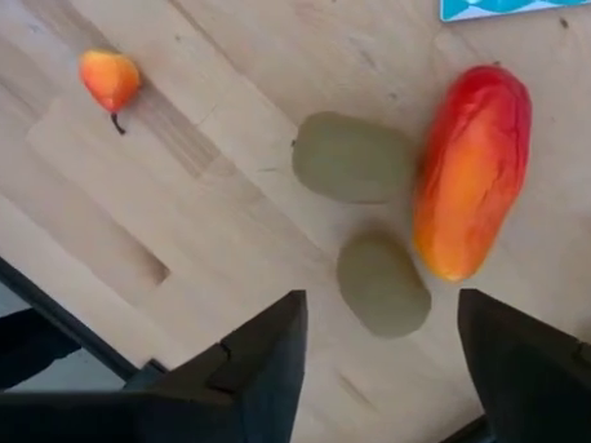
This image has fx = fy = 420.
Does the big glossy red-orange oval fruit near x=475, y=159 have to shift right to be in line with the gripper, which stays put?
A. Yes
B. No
B
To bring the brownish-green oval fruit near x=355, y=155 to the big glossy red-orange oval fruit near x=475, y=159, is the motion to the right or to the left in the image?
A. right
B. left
A
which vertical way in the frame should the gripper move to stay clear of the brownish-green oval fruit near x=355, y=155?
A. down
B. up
A
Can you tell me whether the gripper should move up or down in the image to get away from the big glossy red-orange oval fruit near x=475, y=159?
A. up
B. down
B
